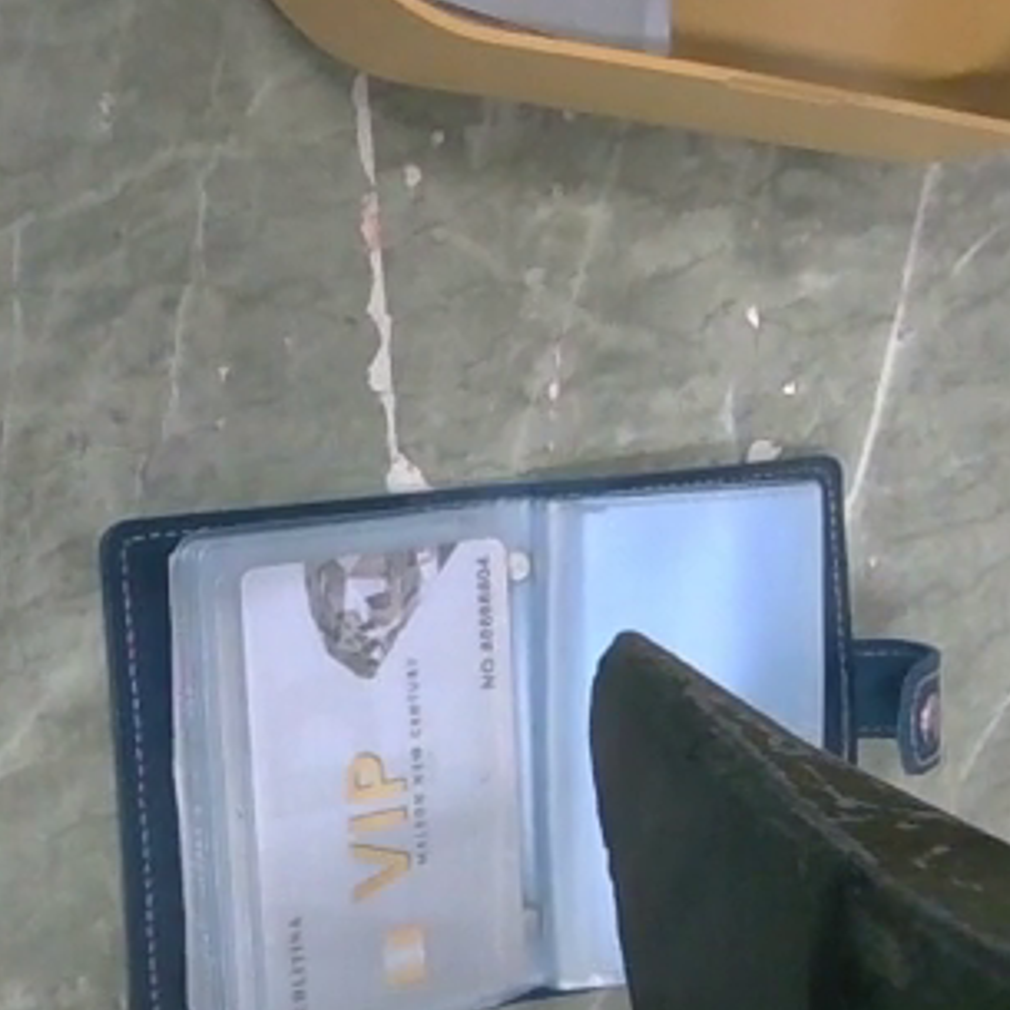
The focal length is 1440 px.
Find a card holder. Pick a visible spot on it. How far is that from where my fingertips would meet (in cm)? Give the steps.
Where the fingertips would meet: pixel (238, 650), depth: about 14.9 cm
Card holder: pixel (355, 640), depth: about 25.4 cm
Forward = object depth - fingertip depth = 25.4 - 14.9 = 10.5 cm
Right of the fingertips: about 1.6 cm
Down from the fingertips: about 1.1 cm
Straight-line distance = sqrt(forward^2 + right^2 + down^2) = sqrt(10.5^2 + 1.6^2 + 1.1^2) = 10.7 cm
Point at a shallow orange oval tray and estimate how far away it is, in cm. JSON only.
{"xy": [902, 28], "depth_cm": 30.2}
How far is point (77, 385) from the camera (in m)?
0.249
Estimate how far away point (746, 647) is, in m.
0.282
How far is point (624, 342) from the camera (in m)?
0.287
